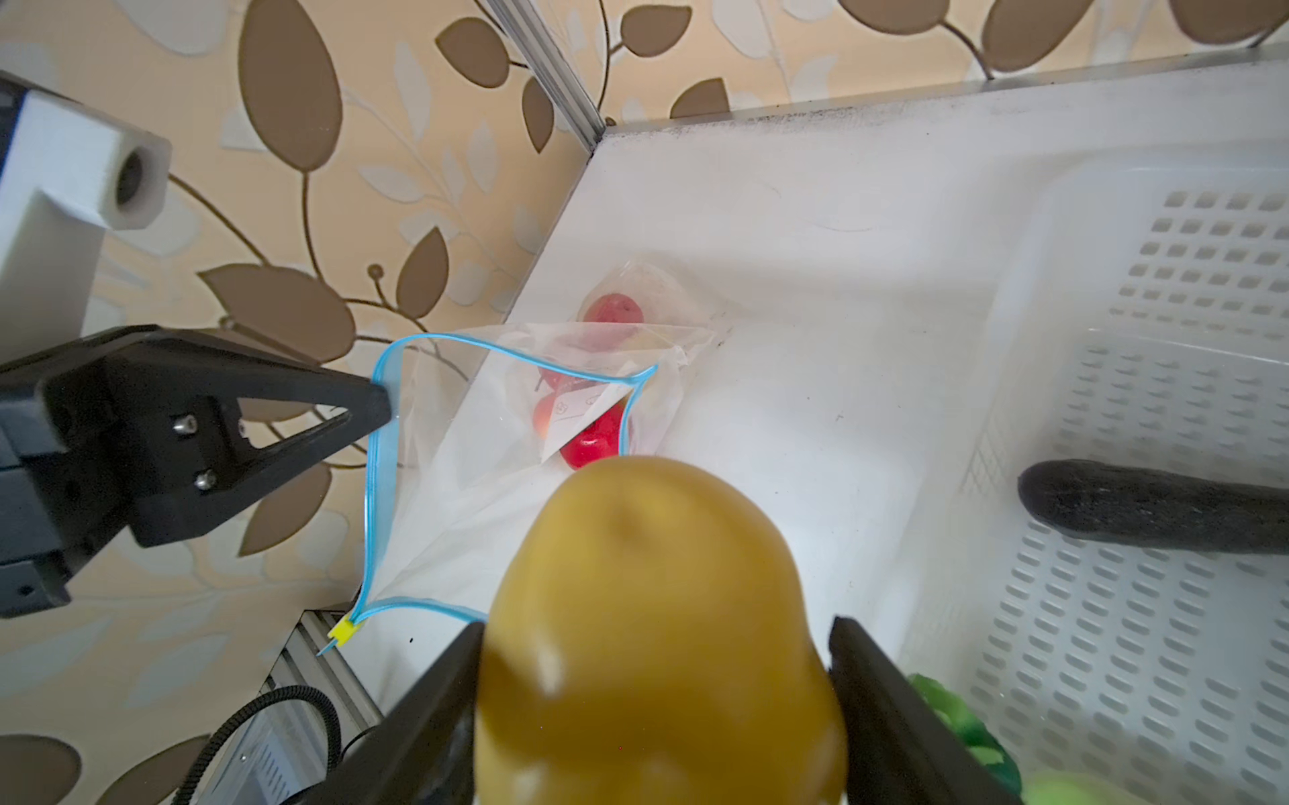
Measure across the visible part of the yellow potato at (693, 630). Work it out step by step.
Physical size ≈ 5.6 cm
Opposite edges: (485, 630), (807, 630)
Size in pixels = 807 − 485 = 322 px
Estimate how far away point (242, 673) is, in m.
0.513
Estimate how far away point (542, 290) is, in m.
0.587
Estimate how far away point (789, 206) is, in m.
0.453
